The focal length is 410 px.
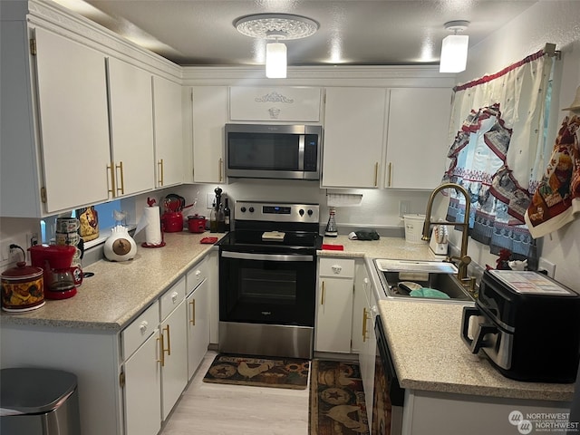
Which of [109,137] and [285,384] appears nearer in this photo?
[109,137]

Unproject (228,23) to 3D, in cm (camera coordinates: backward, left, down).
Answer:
(-220, 33, -104)

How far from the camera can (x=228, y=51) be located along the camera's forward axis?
2.85 meters

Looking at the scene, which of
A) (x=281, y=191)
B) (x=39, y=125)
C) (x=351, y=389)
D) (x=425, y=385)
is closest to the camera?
(x=425, y=385)

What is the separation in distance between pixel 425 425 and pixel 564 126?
1217 millimetres

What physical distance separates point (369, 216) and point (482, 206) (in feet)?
4.29

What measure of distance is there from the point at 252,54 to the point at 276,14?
0.95m

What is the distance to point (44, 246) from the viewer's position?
1.92 m

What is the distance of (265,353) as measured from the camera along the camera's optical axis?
3139mm

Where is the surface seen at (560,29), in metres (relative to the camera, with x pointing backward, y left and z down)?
(-1.71, -1.13, -0.78)

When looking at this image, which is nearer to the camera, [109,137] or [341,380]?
[109,137]

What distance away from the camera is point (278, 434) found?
7.75 feet

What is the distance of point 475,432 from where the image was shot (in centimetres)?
137

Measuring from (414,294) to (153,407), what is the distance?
4.86ft

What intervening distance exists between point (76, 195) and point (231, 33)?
1266 mm

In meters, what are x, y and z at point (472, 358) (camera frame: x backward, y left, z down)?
(-1.47, -0.65, 0.50)

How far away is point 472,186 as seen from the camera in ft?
8.00

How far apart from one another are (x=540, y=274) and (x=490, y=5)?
1243mm

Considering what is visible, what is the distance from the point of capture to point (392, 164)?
3.15m

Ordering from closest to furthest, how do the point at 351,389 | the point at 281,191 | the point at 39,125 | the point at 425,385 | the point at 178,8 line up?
the point at 425,385 < the point at 39,125 < the point at 178,8 < the point at 351,389 < the point at 281,191

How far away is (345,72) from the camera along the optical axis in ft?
10.1

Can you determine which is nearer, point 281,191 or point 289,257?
point 289,257

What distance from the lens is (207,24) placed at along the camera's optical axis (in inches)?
88.4
